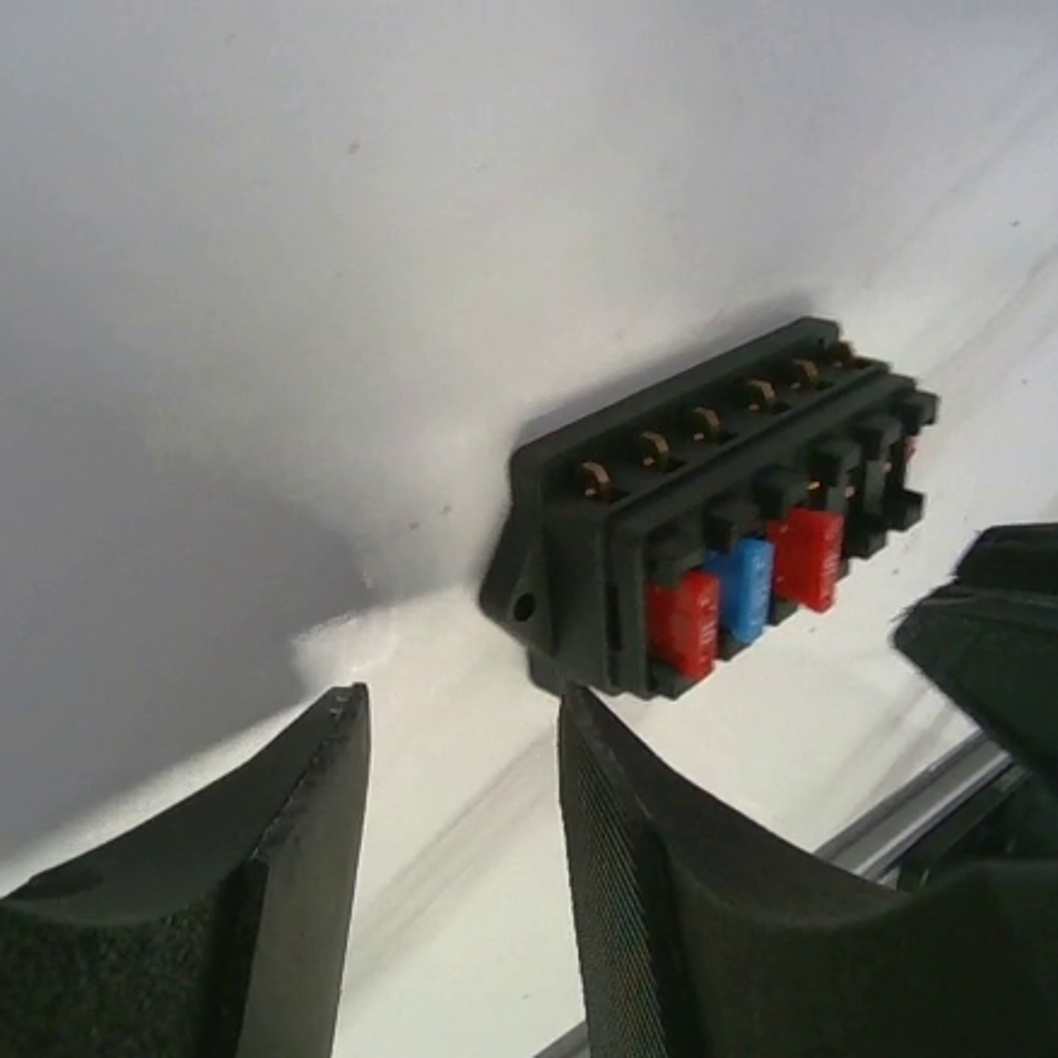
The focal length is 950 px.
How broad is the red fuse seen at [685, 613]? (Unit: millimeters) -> 10 millimeters
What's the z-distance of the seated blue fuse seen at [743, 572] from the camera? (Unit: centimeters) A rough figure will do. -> 15 centimeters
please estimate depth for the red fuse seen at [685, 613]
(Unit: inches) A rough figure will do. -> 6 inches
